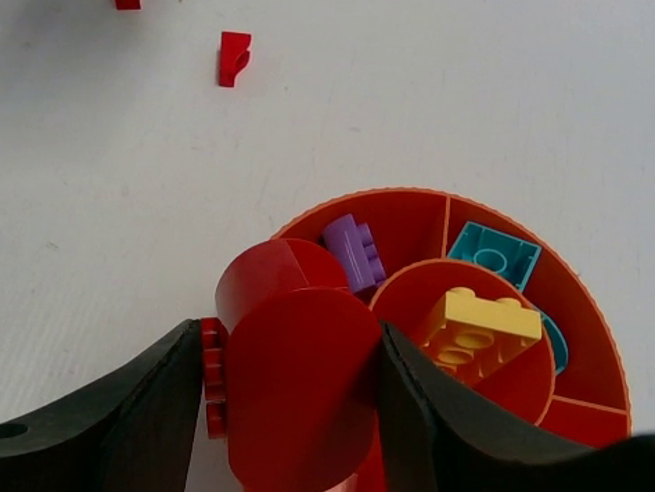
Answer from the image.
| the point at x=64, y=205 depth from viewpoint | 29.4 centimetres. |
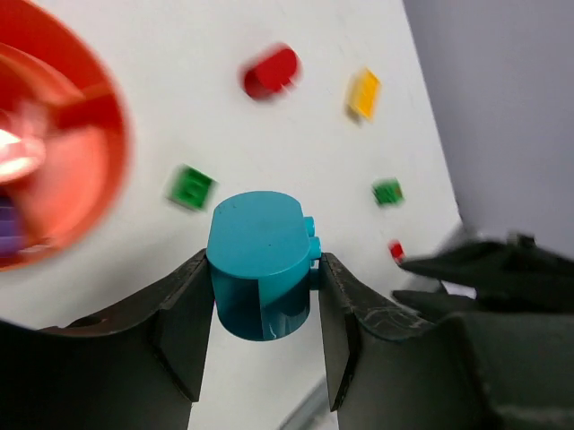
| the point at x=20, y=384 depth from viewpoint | 4.3 centimetres. |
